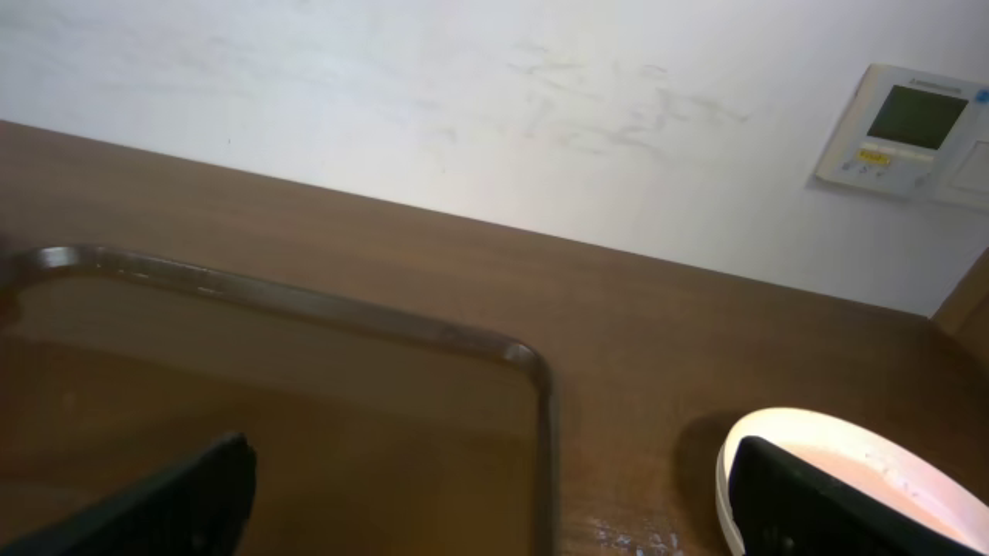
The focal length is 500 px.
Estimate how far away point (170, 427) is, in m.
0.284
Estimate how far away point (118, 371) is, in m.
0.311
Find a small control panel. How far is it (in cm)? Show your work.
Location: (912, 130)
Endpoints: (842, 119), (969, 147)
Apparent size = √((969 - 842)² + (147 - 119)²) = 130 px
Physical size ≈ 13.8 cm
Distance = focal length · physical size / apparent size = 500 · 13.8 / 130 = 53.1 cm
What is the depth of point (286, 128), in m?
0.608
